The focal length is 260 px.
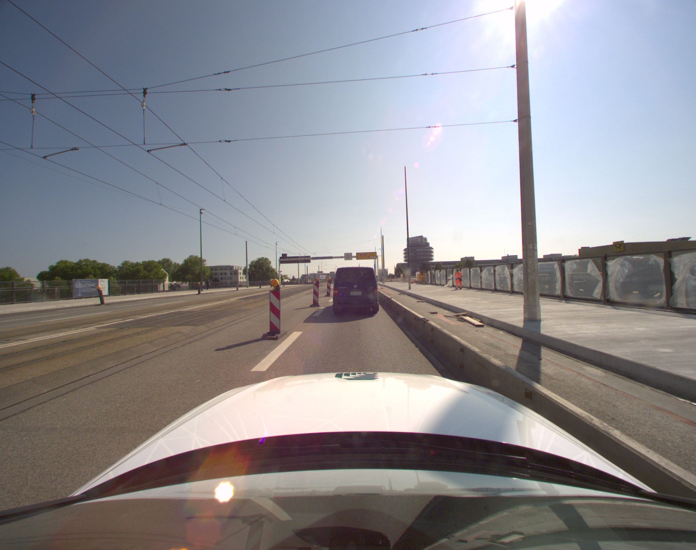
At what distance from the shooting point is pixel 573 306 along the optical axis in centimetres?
940

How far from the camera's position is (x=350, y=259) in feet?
244

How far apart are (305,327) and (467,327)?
15.9 ft

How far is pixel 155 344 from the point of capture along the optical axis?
18.7ft

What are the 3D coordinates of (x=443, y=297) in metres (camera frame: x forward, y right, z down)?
(15.15, 5.30, 1.40)

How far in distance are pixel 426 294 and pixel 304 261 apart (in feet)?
200

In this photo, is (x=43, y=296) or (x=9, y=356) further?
(x=43, y=296)

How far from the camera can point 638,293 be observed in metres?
8.87

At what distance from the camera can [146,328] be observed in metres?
7.35

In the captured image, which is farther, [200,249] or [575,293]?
[200,249]

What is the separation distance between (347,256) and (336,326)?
219 ft

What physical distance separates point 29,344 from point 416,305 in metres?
13.0

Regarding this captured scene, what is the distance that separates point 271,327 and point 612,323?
8.60m

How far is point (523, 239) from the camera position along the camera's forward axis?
7666mm

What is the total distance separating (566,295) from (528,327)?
25.0ft

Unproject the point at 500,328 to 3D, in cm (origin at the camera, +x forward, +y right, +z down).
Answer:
(775, 440, 160)

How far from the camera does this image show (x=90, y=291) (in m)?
27.0

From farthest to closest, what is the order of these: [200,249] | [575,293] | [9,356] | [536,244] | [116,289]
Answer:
[200,249] > [116,289] > [575,293] > [536,244] > [9,356]

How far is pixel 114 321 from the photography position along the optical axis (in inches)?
343

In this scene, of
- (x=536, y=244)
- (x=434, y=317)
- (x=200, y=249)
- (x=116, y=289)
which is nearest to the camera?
(x=536, y=244)

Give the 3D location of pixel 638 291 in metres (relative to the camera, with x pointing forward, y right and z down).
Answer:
(8.97, 9.83, 0.62)

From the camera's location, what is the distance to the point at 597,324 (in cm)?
646
